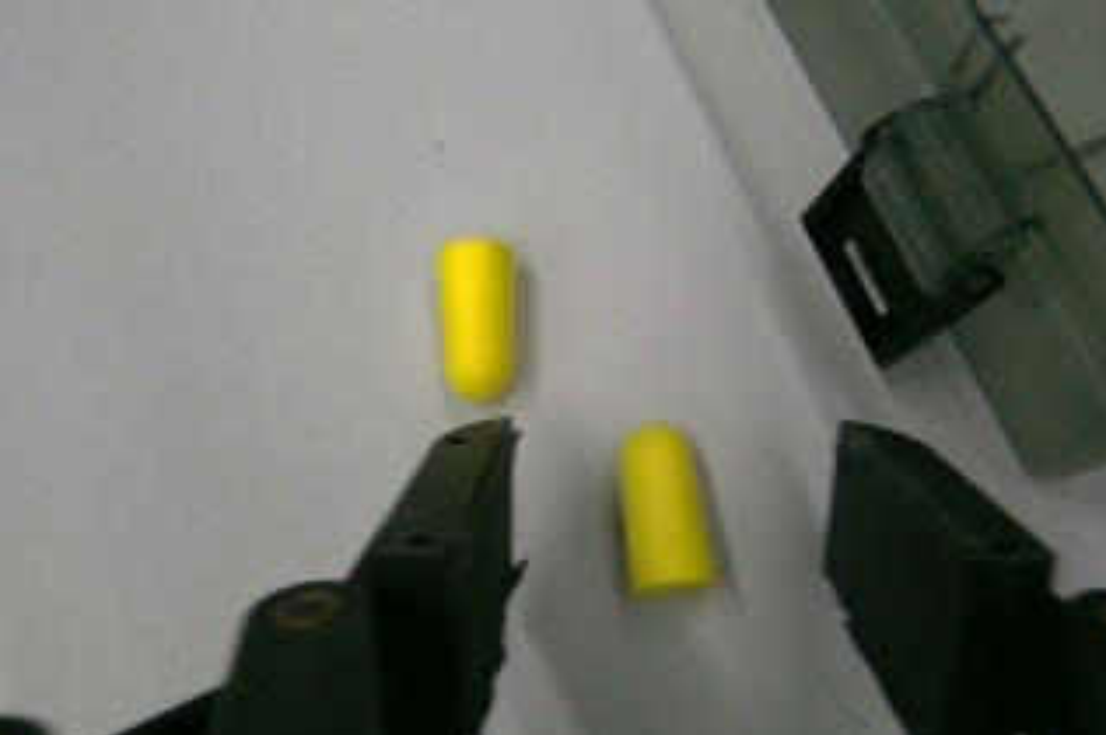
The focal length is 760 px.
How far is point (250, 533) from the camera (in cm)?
11.9
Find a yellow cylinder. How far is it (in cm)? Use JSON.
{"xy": [666, 540], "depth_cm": 10.4}
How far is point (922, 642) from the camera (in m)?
0.070
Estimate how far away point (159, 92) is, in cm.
14.2
